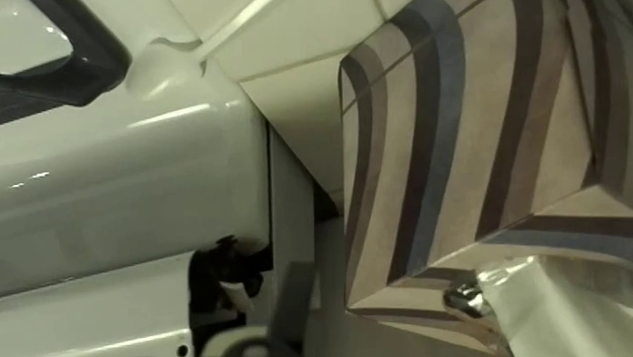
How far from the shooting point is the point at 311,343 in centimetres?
40.2

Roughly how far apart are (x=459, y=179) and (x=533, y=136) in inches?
1.20

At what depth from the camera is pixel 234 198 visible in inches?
14.21

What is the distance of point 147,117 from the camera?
0.373m

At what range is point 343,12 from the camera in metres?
0.304

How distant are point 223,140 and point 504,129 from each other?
194 mm

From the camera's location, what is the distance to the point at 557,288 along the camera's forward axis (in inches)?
8.59

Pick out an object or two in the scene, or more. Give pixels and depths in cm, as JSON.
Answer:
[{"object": "box", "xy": [473, 123], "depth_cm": 23.2}, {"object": "tissue", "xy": [599, 354], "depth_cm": 21.1}]

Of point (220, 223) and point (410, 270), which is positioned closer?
point (410, 270)

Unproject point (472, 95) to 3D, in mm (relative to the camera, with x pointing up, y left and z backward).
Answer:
(30, -56, -237)

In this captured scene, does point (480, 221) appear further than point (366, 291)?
No

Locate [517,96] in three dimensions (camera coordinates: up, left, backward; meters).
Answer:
(0.027, -0.068, -0.220)

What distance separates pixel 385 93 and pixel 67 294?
16.6cm

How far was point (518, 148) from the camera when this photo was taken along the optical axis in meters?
0.212

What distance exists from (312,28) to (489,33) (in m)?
0.097

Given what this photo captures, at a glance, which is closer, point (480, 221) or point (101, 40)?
point (480, 221)

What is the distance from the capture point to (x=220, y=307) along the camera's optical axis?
0.303 meters

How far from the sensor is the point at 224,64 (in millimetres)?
334
